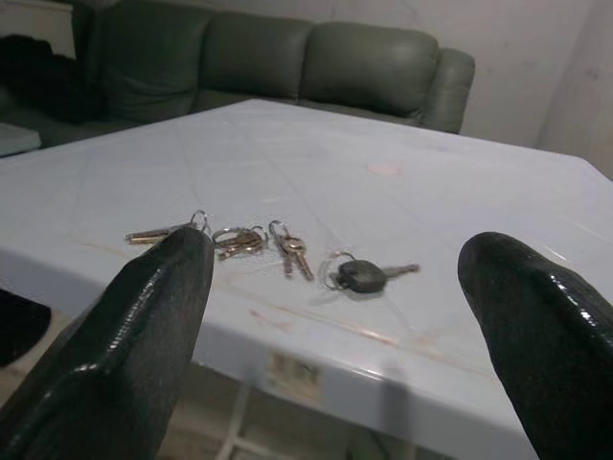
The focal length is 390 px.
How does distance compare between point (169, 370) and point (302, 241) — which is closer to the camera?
point (169, 370)

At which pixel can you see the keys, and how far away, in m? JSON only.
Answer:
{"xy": [238, 239], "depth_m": 0.323}

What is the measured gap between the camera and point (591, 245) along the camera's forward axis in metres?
0.41

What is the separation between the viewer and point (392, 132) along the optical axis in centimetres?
81.7

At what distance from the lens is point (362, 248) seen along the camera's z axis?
33.8 centimetres

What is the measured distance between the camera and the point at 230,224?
1.143 ft

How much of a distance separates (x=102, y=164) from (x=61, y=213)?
13.5 cm

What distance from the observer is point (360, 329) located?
24.7 centimetres

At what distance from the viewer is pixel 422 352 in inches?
9.23

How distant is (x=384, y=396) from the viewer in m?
0.21

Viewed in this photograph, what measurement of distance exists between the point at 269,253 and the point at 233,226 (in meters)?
0.05

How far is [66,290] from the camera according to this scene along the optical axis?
0.26 metres

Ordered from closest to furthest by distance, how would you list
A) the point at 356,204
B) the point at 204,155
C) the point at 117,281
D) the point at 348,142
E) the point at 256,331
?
the point at 117,281, the point at 256,331, the point at 356,204, the point at 204,155, the point at 348,142

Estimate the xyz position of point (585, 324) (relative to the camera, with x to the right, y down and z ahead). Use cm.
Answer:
(4.6, 1.6, 6.3)

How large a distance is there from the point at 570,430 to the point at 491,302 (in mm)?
29

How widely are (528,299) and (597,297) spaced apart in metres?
0.01

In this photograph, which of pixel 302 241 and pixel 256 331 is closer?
pixel 256 331

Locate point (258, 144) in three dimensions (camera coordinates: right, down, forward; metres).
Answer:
(-0.075, -0.129, 0.609)
